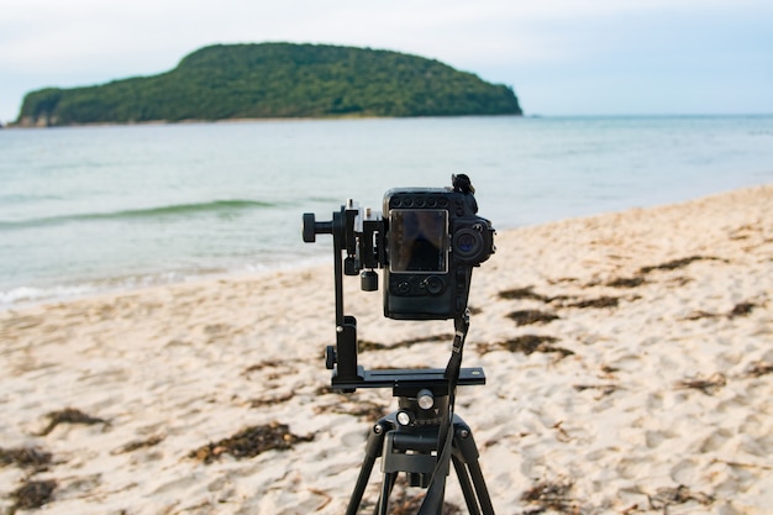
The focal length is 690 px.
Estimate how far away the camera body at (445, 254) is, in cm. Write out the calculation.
Opposite edges: (438, 188), (438, 319)
True size ≈ 30.4 cm
Size in pixels = 319 − 188 = 131 px
Distance from the camera = focal length × true size / size in pixels = 690 × 30.4 / 131 = 160.1 cm
